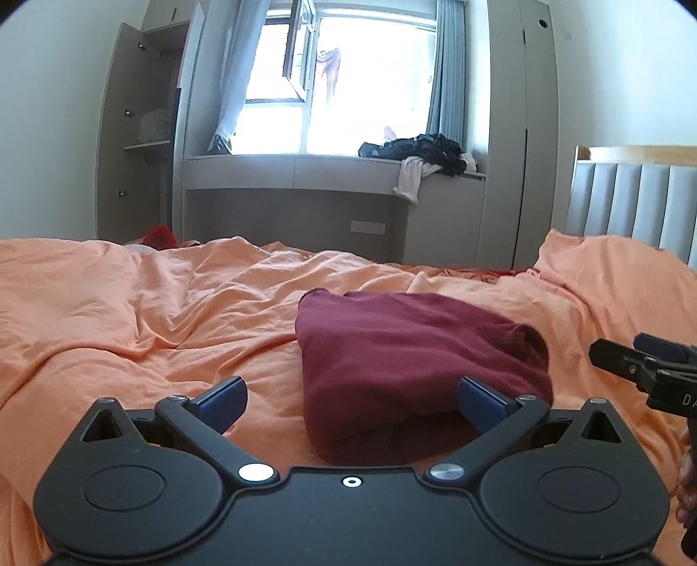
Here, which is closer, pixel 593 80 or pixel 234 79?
pixel 593 80

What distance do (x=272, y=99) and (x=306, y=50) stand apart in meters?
0.501

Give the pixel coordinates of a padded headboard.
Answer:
[632, 209]

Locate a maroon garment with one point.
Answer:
[414, 362]

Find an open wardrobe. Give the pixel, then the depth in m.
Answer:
[140, 139], 1.635 m

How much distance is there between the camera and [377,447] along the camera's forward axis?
0.207m

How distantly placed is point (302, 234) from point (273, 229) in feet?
0.692

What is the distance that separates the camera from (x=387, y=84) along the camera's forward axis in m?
2.158

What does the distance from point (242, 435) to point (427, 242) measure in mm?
1814

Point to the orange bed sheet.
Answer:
(131, 314)

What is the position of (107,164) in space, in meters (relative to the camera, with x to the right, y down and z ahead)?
(-1.511, -0.847, 1.439)

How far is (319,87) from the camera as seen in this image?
2157 millimetres

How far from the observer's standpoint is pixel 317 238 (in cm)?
231.8

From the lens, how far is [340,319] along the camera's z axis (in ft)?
0.940

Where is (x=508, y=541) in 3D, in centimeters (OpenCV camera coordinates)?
(2.6, 4.0, 4.0)

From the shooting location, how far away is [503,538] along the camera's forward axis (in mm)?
41

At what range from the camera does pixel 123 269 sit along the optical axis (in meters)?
0.650

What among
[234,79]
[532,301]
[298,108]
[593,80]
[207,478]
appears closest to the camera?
[207,478]

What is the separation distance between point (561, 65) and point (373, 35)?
1.483 m

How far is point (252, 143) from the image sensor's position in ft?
7.205

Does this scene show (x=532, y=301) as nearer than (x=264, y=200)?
Yes
